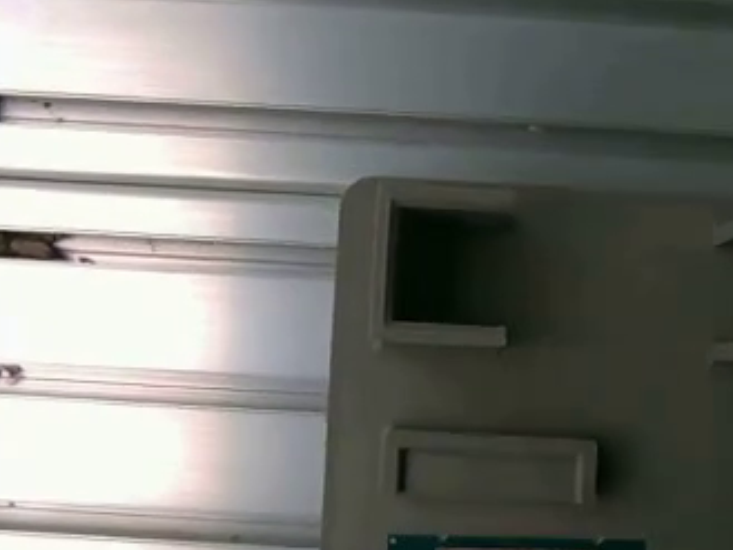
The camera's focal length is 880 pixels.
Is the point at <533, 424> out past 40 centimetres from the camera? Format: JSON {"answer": false}
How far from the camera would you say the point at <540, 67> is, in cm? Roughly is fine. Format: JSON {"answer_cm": 26}
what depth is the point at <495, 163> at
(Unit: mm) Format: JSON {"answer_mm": 257}
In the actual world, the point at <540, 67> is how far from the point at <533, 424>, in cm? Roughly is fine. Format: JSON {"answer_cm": 10}
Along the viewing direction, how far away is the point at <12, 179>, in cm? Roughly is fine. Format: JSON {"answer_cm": 27}
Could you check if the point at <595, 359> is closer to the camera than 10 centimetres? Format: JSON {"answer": false}
